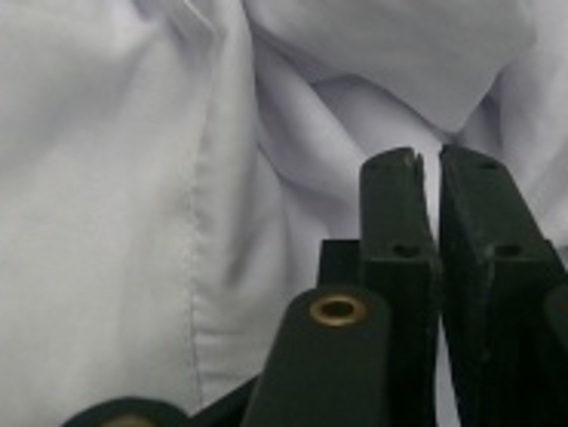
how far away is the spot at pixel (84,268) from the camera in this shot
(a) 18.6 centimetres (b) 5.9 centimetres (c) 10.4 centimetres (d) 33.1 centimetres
(c) 10.4 centimetres
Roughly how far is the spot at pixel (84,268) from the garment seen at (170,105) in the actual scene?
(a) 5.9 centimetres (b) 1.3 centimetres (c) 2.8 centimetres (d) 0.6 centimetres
(c) 2.8 centimetres
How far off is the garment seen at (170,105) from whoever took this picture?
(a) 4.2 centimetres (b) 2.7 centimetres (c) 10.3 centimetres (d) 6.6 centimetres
(c) 10.3 centimetres
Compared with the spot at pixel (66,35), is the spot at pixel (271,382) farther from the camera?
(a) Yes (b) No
(b) No
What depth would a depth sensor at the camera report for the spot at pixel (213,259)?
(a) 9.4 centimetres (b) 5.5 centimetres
(a) 9.4 centimetres
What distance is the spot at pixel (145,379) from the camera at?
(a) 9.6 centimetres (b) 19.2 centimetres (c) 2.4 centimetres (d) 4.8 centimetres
(a) 9.6 centimetres
